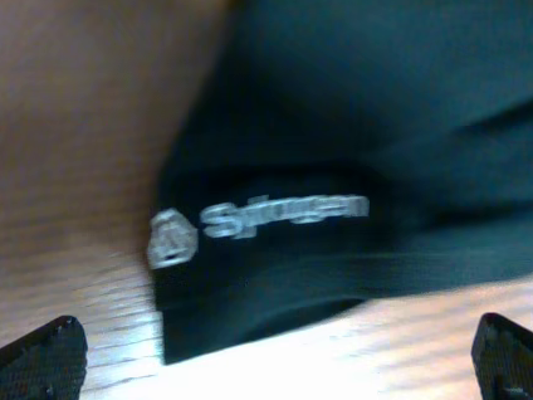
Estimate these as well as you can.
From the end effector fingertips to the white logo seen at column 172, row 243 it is 4.2 cm.
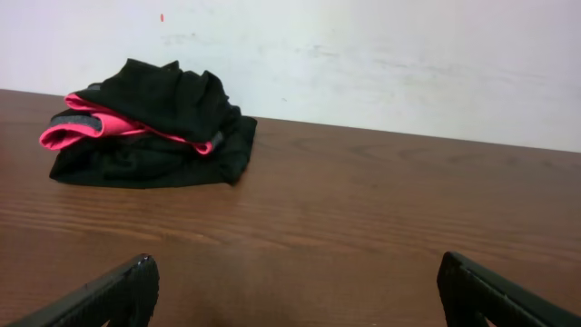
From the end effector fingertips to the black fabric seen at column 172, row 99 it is 33.3 cm.
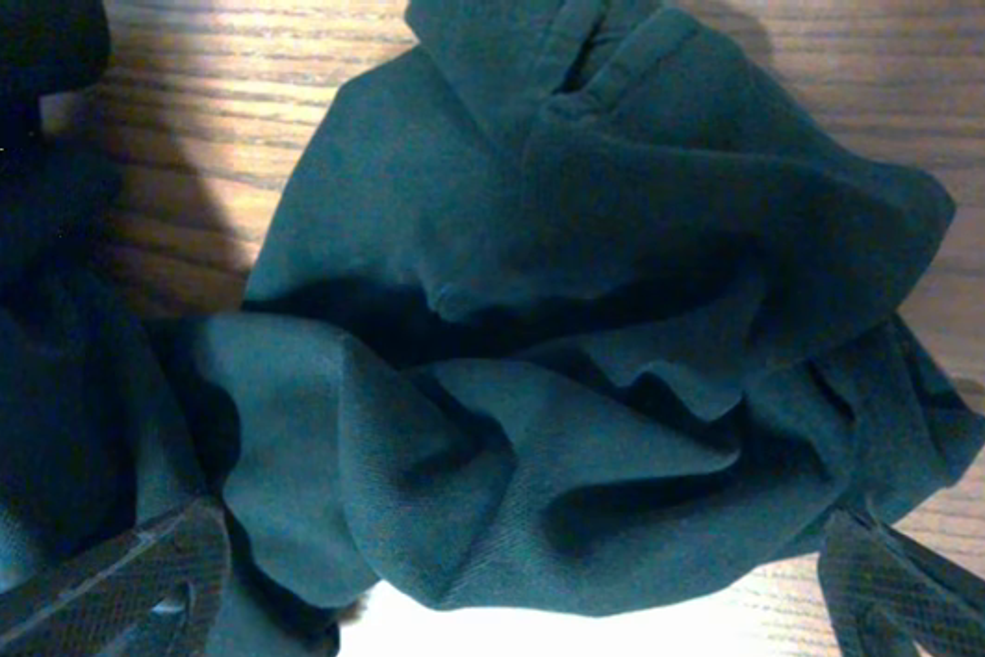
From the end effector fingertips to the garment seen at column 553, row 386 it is 4.8 cm.
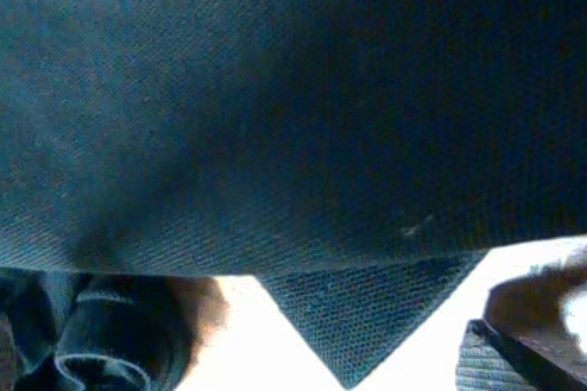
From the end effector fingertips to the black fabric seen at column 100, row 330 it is 5.3 cm.
